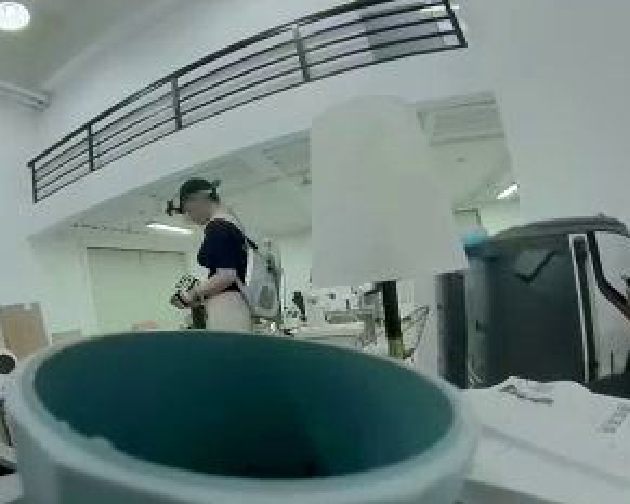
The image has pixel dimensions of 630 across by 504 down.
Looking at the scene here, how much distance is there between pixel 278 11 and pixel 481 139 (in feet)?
8.417

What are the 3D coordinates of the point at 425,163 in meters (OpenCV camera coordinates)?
(0.105, -0.084, 0.317)

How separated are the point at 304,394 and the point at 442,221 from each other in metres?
0.243

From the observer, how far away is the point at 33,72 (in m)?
3.818

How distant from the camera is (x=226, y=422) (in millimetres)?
96

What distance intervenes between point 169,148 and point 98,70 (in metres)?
2.231

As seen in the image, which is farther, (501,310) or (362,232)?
(501,310)

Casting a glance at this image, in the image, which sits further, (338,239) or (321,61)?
(321,61)

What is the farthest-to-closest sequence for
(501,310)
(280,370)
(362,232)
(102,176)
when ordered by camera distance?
1. (102,176)
2. (501,310)
3. (362,232)
4. (280,370)

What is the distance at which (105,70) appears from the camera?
388.9 centimetres

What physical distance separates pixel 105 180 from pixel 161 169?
0.974m

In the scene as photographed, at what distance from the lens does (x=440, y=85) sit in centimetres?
267.2

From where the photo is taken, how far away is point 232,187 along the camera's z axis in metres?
4.213

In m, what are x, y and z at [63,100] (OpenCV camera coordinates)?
(-3.760, -2.623, 4.106)

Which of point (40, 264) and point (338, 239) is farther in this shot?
point (40, 264)

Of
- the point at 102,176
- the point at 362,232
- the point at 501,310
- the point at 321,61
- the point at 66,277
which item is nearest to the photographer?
the point at 362,232

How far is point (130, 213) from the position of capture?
4.316 m

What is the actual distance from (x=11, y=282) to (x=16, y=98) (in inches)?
122.88

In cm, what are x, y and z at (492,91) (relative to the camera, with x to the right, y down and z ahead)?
(145.6, -130.1, 255.6)

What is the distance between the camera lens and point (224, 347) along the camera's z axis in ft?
0.324

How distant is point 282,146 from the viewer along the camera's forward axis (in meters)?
3.263

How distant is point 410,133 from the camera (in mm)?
324

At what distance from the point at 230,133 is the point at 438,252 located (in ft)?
10.702
